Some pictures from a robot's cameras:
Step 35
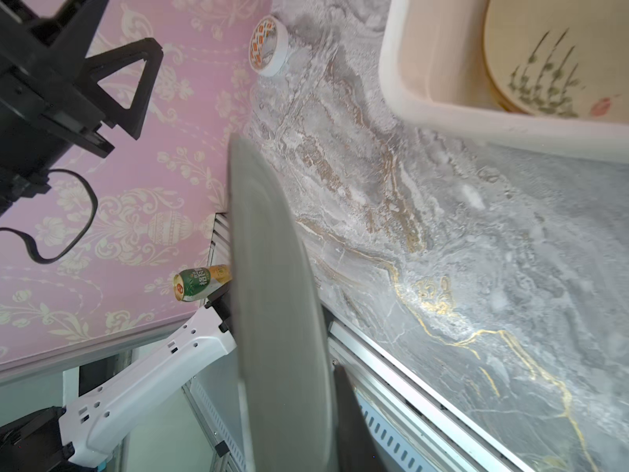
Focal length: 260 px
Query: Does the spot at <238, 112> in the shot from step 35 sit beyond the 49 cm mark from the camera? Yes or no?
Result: Yes.
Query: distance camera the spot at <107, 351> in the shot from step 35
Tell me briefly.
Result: Approximately 59.9 cm.
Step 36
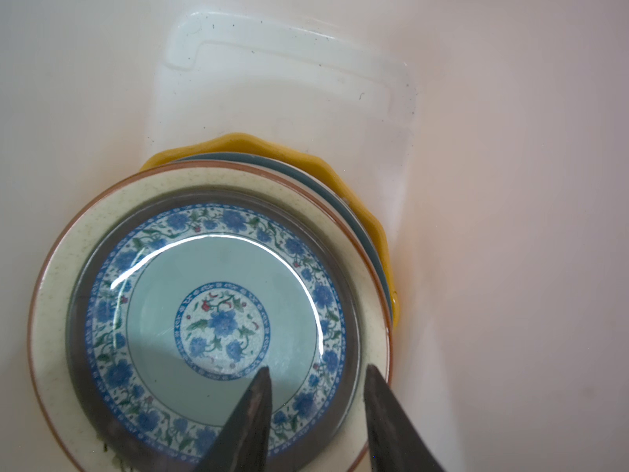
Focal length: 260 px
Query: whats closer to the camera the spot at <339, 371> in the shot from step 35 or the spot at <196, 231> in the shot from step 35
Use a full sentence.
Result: The closer one is the spot at <339, 371> in the shot from step 35.
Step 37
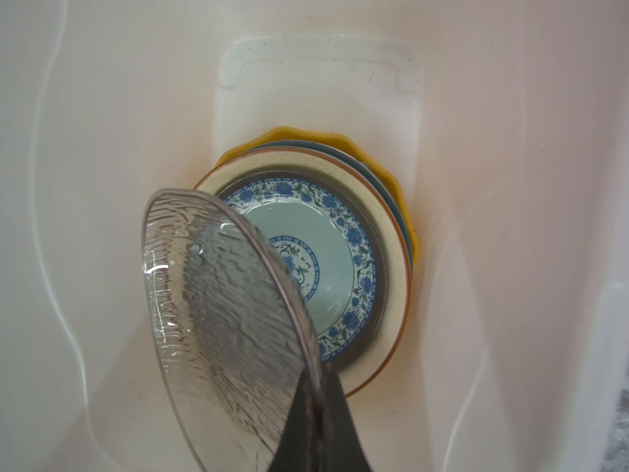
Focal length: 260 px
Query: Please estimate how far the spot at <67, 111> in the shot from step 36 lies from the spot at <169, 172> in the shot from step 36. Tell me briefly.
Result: approx 14.4 cm
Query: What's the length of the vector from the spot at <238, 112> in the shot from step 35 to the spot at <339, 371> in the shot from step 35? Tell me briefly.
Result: The distance is about 64.3 cm.
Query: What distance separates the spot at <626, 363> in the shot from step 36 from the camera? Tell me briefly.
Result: I'd estimate 20.7 cm.
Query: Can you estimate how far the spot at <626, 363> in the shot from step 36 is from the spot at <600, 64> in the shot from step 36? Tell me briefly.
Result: I get 21.4 cm.
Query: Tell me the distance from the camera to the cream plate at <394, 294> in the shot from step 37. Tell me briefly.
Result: Somewhere near 18.1 cm.
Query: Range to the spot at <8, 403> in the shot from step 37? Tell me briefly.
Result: Around 12.6 cm.
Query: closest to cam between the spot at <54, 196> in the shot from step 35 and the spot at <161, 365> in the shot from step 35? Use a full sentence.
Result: The spot at <161, 365> in the shot from step 35 sits closer.
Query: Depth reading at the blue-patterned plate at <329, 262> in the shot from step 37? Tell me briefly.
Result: Depth: 20.1 cm.
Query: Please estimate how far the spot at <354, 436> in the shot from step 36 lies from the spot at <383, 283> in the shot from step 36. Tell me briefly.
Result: Best guess: 7.5 cm.
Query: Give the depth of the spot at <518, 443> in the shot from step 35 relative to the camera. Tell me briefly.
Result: It's roughly 29.0 cm from the lens.
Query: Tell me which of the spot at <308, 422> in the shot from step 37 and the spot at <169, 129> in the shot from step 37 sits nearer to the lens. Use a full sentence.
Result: I'd say the spot at <308, 422> in the shot from step 37.
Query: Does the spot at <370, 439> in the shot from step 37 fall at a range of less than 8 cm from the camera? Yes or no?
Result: No.
